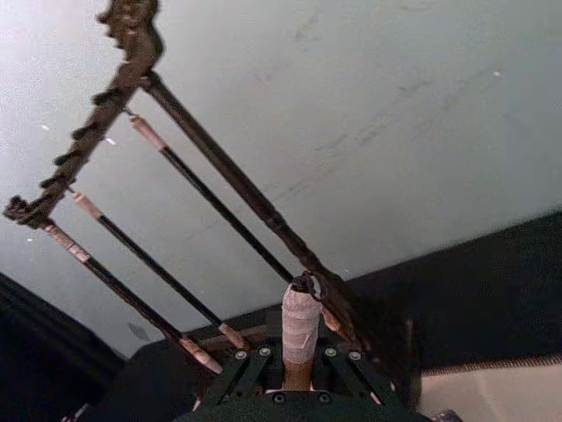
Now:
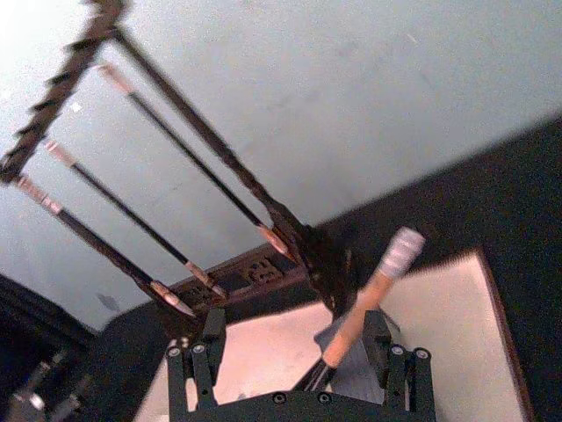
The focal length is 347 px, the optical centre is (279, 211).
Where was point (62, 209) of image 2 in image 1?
[89, 258]
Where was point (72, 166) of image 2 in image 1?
[100, 218]
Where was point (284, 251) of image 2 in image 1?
[337, 329]
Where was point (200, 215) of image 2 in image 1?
[235, 255]
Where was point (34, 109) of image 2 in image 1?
[58, 161]
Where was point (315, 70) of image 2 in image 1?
[373, 109]
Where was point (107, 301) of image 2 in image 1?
[137, 331]
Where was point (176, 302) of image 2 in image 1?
[206, 361]
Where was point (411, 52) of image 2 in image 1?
[493, 89]
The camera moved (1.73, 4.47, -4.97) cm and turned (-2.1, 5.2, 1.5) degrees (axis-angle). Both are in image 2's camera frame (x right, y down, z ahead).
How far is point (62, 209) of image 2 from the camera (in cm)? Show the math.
Same point in image 1: (89, 258)
Lens distortion: small
Corrected for the turn = (89, 258) rotated by (2.1, -5.2, -1.5) degrees = (48, 253)
Disparity in y = 253 − 209 = 44 px
Pixels from centre = 253 − 211 = 42 px
Depth = (focal length × move down − pixels from centre × move ahead) ÷ disparity = (347 × 4.47 − 42 × (-4.97)) ÷ 44 = (1551.09 − (-208.74)) ÷ 44 = 1759.83 ÷ 44 = 40.0 cm
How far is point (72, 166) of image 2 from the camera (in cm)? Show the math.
Same point in image 1: (100, 218)
Lens distortion: small
Corrected for the turn = (100, 218) rotated by (2.1, -5.2, -1.5) degrees = (58, 211)
Disparity in y = 211 − 166 = 45 px
Pixels from centre = 211 − 211 = 0 px
Depth = (focal length × move down − pixels from centre × move ahead) ÷ disparity = (347 × 4.47 − 0 × (-4.97)) ÷ 45 = (1551.09 − 0) ÷ 45 = 1551.09 ÷ 45 = 34.5 cm
